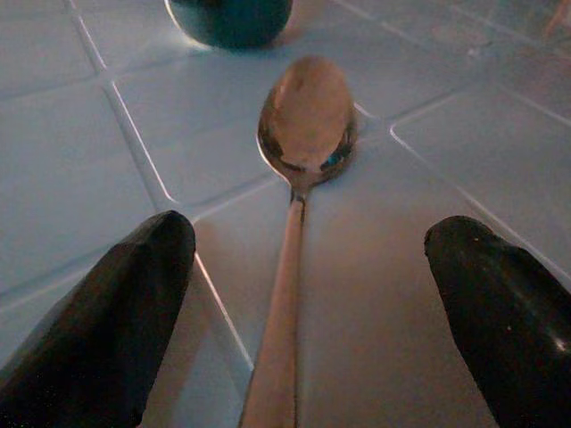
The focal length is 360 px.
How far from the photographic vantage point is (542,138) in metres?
0.176

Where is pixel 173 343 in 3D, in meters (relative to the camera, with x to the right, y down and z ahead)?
(-0.028, 0.034, 0.091)

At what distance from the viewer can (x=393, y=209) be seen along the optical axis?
0.430 ft

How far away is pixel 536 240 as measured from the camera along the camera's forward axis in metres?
0.128

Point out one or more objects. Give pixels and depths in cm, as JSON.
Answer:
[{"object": "spoon", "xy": [303, 134], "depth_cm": 13.8}]

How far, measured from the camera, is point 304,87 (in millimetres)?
138

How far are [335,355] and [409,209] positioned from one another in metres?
0.064

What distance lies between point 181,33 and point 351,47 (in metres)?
0.109

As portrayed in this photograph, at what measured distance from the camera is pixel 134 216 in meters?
0.118

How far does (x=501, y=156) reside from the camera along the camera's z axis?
0.532ft

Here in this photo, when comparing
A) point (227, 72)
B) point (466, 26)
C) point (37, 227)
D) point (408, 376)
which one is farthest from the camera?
point (466, 26)

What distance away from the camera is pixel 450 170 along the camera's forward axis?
15.1 cm

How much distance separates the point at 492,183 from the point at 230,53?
0.156 metres

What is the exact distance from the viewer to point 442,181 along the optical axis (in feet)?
0.478

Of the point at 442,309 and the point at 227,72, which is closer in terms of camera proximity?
the point at 442,309

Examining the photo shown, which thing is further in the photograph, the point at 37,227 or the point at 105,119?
the point at 105,119

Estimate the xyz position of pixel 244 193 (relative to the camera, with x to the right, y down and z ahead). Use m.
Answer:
(-0.015, -0.005, 0.130)

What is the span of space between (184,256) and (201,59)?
0.151m
